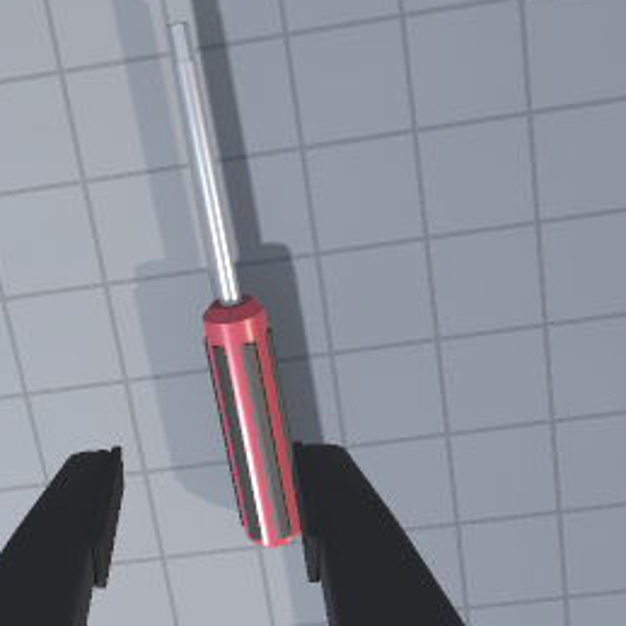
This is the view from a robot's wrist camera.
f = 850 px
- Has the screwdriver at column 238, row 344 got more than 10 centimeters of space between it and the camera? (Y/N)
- Y
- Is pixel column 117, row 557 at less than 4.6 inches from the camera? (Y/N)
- N
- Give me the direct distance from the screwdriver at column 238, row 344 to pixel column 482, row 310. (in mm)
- About 73 millimeters, straight-line.
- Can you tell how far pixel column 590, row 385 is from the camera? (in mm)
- It's 267 millimeters away.
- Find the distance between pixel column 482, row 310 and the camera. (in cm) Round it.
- I'd say 26 centimeters.
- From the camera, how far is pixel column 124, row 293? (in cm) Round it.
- Somewhere near 25 centimeters.
